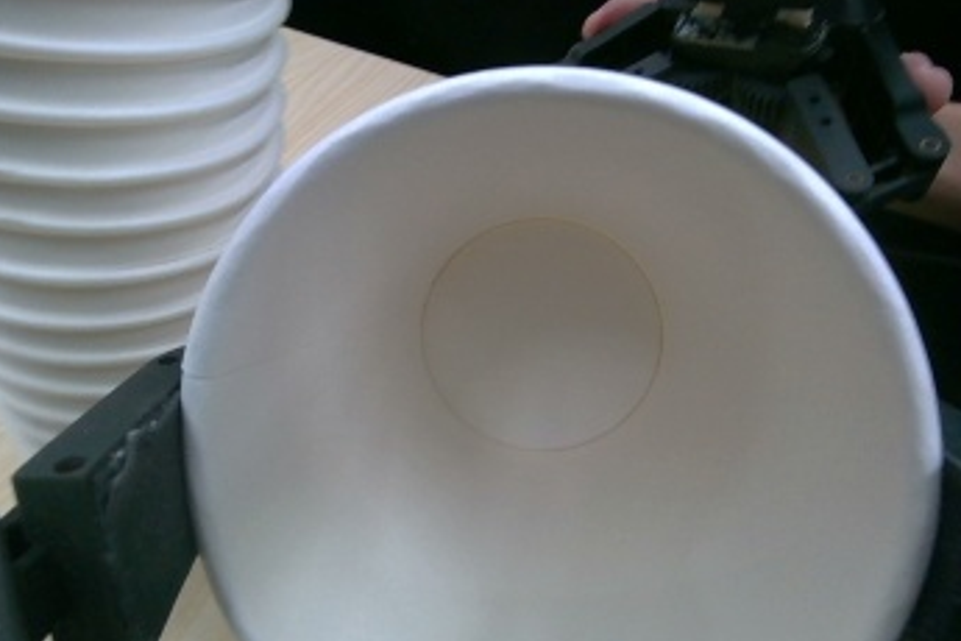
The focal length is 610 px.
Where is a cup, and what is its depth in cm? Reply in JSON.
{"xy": [547, 338], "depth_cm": 12.3}
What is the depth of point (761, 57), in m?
0.20
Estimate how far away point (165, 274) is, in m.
0.14
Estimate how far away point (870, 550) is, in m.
0.07
